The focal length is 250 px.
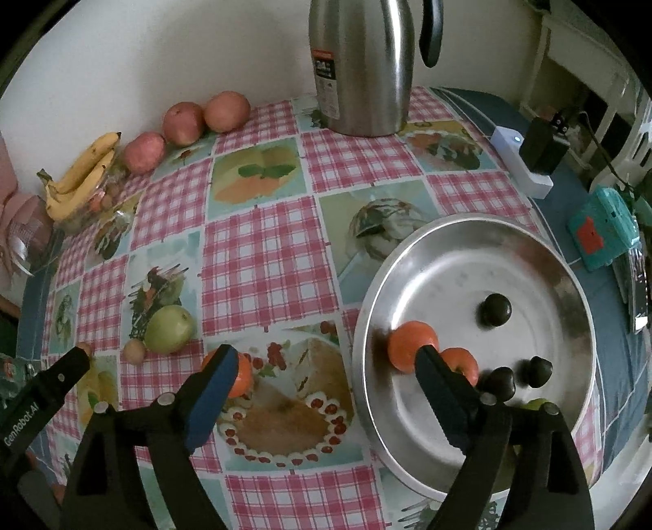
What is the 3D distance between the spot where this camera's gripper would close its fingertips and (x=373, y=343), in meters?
0.04

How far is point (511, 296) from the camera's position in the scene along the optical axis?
0.583 ft

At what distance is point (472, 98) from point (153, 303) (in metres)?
0.60

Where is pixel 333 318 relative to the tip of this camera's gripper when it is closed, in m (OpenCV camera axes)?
(0.005, -0.007, 0.061)

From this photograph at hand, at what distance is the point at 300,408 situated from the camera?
0.17 metres

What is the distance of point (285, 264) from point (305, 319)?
0.171 ft

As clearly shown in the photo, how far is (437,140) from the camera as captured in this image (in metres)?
0.26

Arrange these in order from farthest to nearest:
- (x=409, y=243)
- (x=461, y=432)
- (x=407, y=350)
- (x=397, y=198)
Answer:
(x=397, y=198) > (x=409, y=243) > (x=407, y=350) > (x=461, y=432)

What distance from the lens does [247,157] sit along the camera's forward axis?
275 mm

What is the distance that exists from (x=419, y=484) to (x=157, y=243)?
0.33 metres

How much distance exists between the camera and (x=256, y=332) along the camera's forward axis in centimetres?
19.2

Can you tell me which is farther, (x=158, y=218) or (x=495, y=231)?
(x=158, y=218)

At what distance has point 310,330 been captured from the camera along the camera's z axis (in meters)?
0.19

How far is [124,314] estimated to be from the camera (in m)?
0.21

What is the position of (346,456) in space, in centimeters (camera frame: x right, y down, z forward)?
(1.6, 12.7, 14.8)

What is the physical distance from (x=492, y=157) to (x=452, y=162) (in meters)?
0.07

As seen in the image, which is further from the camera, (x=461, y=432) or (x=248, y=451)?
(x=248, y=451)

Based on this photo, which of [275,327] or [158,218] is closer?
[275,327]

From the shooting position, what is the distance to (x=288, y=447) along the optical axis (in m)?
0.15

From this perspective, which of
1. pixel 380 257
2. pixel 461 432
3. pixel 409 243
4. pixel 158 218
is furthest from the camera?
pixel 158 218

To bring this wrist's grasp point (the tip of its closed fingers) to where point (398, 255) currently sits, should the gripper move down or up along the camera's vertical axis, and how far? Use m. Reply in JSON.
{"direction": "up", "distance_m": 0.054}

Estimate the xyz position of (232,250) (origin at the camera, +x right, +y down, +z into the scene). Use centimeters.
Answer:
(-8.7, -2.8, 22.4)

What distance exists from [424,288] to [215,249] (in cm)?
19.4

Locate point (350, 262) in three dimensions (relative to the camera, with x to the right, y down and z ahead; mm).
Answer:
(21, -15, 207)

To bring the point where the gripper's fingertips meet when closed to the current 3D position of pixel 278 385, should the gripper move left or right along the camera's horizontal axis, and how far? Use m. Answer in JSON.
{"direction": "left", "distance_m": 0.036}

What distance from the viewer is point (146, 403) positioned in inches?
6.79

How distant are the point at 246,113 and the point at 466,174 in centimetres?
31.6
